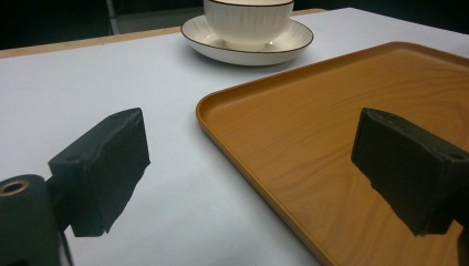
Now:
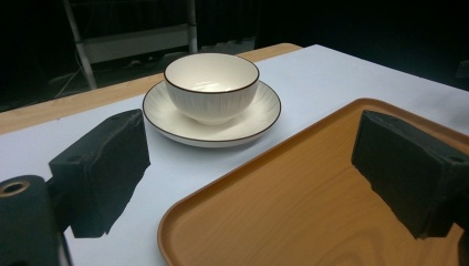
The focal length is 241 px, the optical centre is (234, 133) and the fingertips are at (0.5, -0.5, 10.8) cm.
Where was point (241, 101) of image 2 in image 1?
[276, 20]
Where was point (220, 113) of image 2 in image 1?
[256, 30]
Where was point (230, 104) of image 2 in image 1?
[265, 20]
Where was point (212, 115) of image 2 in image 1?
[248, 33]
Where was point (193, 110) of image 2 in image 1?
[229, 27]
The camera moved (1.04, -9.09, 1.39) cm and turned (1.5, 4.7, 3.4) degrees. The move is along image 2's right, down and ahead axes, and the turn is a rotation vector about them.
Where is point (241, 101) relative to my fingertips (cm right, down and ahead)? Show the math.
In image 1: (276, 20)
Lens distortion: small
With the camera's turn undone = (276, 20) rotated by (-1.5, -4.7, -3.4) degrees = (249, 27)
Parallax in y = 27 - 101 = -74 px
Pixels from centre = 27 - 133 = -106 px
Depth = (focal length * move down - pixels from centre * move ahead) / parallax = (241 * (-9.09) - (-106) * 1.39) / (-74) = (-2190.69 - (-147.34)) / (-74) = -2043.35 / (-74) = 27.6 cm
Right of the camera = (x - centre x) * depth / focal length = (241 - 234) * 27.6 / 241 = 0.8 cm
Down from the camera = (y - centre y) * depth / focal length = (101 - 133) * 27.6 / 241 = -3.7 cm
From the fingertips = (right, down, depth) - fingertips = (0.8, -3.7, 27.6) - (0.5, -0.5, 10.8) = (0.3, -3.2, 16.8) cm
Between the fingers? no
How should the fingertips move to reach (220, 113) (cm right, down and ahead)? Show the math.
In image 1: (256, 30)
Lens distortion: small
With the camera's turn undone = (256, 30) rotated by (-1.5, -4.7, -3.4) degrees = (230, 37)
Parallax in y = 37 - 113 = -76 px
Pixels from centre = 37 - 133 = -96 px
Depth = (focal length * move down - pixels from centre * move ahead) / parallax = (241 * (-9.09) - (-96) * 1.39) / (-76) = (-2190.69 - (-133.44)) / (-76) = -2057.25 / (-76) = 27.1 cm
Right of the camera = (x - centre x) * depth / focal length = (220 - 234) * 27.1 / 241 = -1.6 cm
Down from the camera = (y - centre y) * depth / focal length = (113 - 133) * 27.1 / 241 = -2.2 cm
From the fingertips = (right, down, depth) - fingertips = (-1.6, -2.2, 27.1) - (0.5, -0.5, 10.8) = (-2.1, -1.7, 16.3) cm
Between the fingers? no
